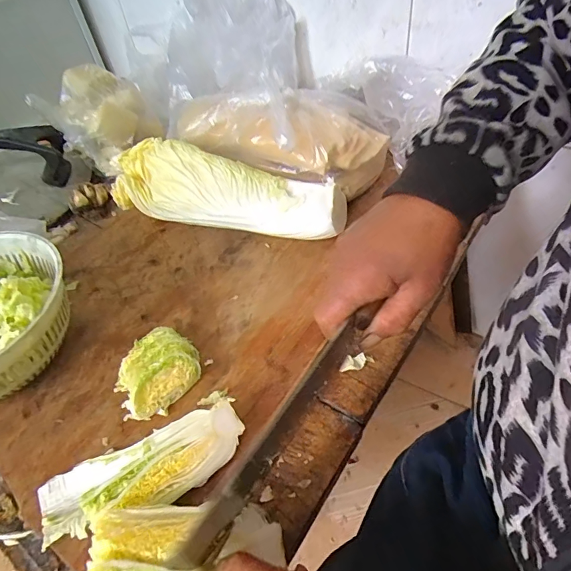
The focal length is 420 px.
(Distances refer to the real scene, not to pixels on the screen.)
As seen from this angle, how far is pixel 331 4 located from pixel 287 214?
1.463 ft

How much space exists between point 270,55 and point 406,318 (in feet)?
1.981

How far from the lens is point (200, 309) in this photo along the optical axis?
0.472 m

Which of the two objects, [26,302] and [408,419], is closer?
[26,302]

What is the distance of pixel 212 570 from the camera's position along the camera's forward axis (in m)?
0.271

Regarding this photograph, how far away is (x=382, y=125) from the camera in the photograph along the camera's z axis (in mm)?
588

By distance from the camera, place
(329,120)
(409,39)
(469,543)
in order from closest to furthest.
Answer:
(469,543), (329,120), (409,39)

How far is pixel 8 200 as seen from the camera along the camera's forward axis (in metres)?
0.650

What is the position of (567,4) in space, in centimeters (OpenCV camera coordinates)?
(19.3, -19.2, 28.5)

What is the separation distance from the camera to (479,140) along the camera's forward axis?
10.65 inches

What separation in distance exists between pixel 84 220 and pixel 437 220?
55.5 centimetres

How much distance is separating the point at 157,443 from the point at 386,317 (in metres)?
0.210

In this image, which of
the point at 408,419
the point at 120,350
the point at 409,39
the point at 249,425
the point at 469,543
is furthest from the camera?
the point at 408,419

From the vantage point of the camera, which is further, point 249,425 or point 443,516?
point 249,425

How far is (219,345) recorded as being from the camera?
0.433 m

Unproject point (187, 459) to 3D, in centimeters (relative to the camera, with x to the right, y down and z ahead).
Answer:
(-7.8, 13.8, 33.0)

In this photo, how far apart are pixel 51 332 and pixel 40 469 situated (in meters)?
0.122

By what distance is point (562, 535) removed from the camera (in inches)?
6.92

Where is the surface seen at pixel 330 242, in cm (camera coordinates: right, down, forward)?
(5.6, -5.3, 51.2)

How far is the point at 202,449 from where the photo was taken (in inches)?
13.25

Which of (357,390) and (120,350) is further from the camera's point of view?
(120,350)

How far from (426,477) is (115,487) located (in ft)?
0.785

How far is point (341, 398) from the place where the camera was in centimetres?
39.4
